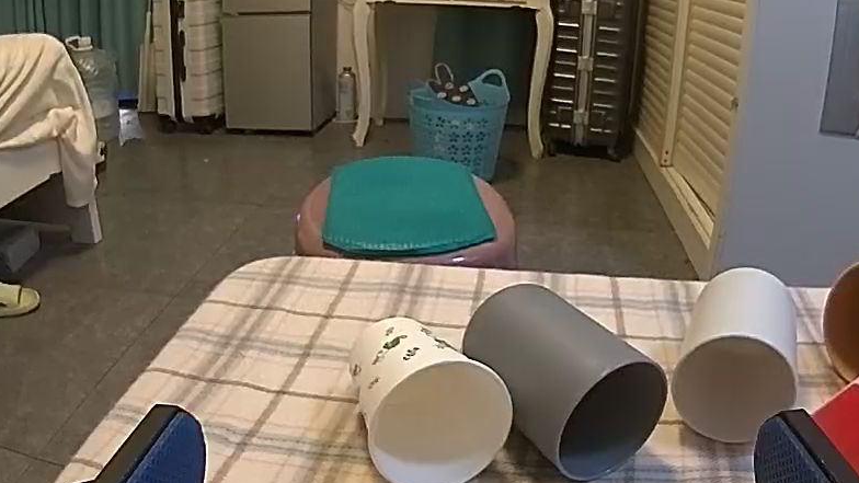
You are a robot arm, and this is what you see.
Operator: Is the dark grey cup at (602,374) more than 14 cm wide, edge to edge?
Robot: No
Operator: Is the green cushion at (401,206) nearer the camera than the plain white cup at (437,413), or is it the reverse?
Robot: plain white cup
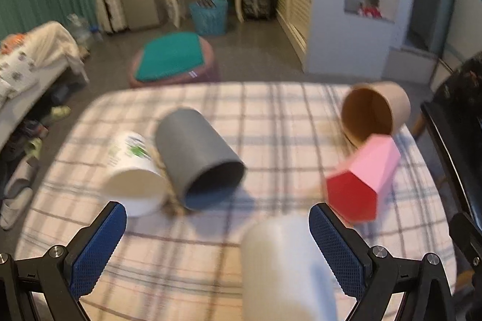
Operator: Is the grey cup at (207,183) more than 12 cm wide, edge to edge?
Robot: No
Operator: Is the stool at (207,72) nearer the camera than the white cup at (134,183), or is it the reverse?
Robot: white cup
